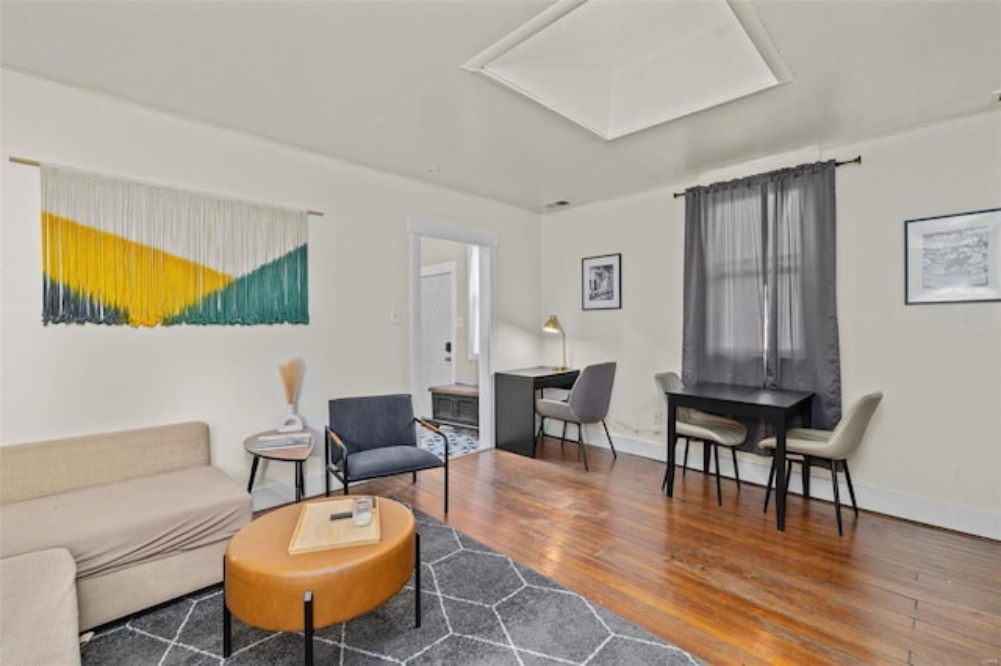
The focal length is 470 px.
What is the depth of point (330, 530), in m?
1.913
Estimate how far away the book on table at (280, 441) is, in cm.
295.9
